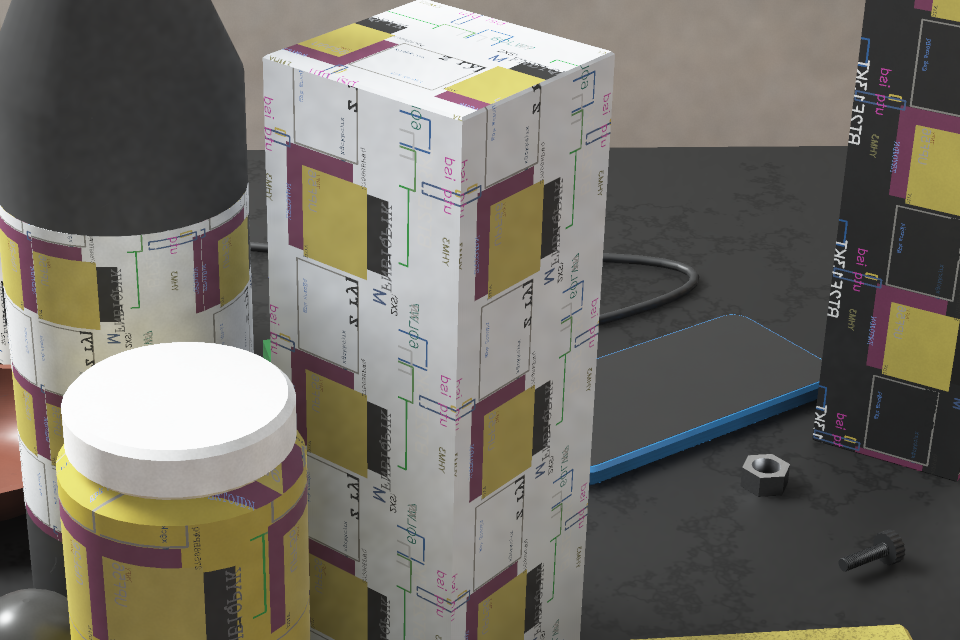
Which is nearer in depth, the nut at pixel (765, 475) or pixel (284, 362)? Reply in plain English. pixel (284, 362)
Between pixel (232, 269) and the phone at pixel (693, 391), what's closest to the camera? Reply in plain English. Pixel (232, 269) is in front.
I need to know which of the jar at pixel (184, 498) and pixel (17, 626) is farther from the camera. Reply in plain English. Pixel (17, 626), I'd say.
So how far away from us is pixel (675, 38) in this picture, in cm? Reply in plain English. About 115.0 cm from the camera.
Tell me if pixel (173, 273) is beyond 30 cm from the camera. Yes
